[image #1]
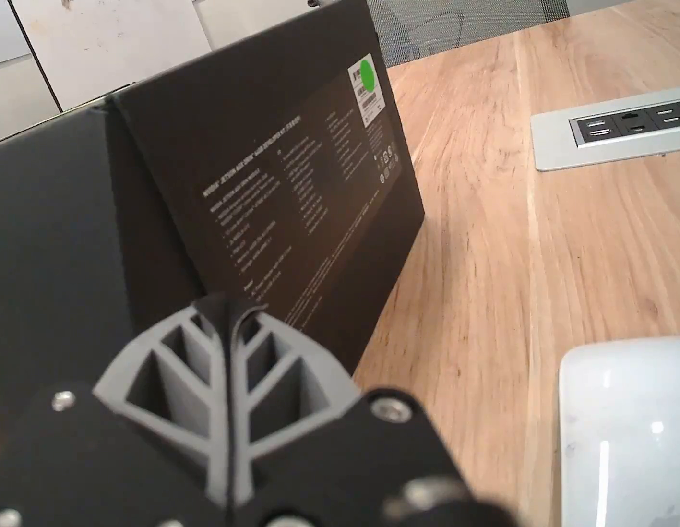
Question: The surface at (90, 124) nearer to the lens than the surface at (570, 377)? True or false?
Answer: True

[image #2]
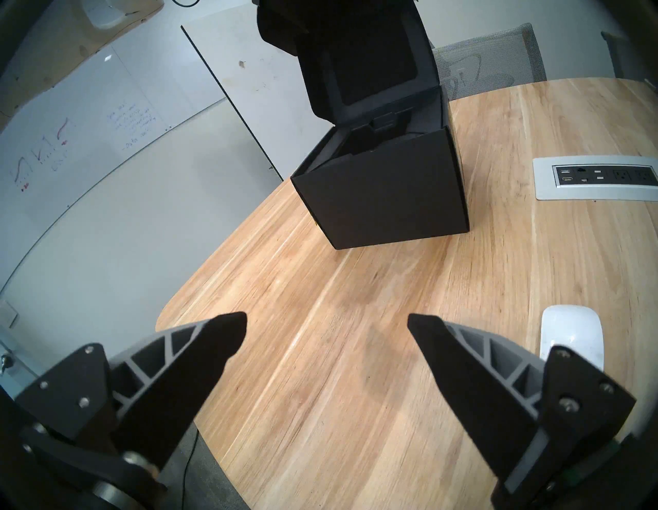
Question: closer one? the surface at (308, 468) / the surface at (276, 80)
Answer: The surface at (308, 468)

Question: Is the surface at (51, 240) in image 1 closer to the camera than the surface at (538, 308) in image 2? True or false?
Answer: True

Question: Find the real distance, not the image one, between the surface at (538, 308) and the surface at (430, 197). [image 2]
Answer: 179 millimeters

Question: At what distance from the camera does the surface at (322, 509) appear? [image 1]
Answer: 59 millimeters

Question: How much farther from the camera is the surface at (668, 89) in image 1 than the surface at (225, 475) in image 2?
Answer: 150 millimeters

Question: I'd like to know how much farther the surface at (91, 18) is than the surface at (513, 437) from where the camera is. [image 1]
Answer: 1695 millimeters

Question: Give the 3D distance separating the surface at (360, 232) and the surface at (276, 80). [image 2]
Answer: 2178 millimeters

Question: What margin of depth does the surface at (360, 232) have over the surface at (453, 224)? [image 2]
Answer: 67 millimeters

